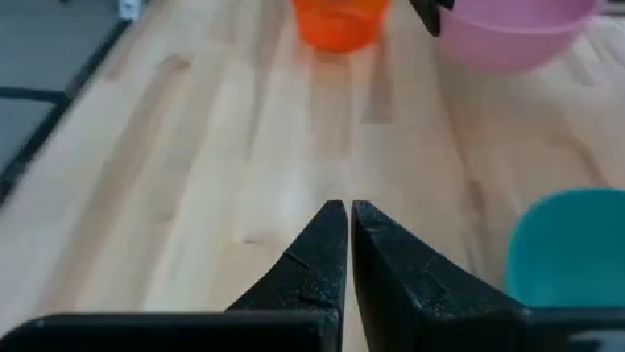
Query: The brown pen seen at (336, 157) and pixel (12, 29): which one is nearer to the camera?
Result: can't see any brown pen
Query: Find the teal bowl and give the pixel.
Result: (608, 251)
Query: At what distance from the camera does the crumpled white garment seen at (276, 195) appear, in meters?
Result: not in this picture
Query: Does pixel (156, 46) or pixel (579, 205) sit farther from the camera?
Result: pixel (156, 46)
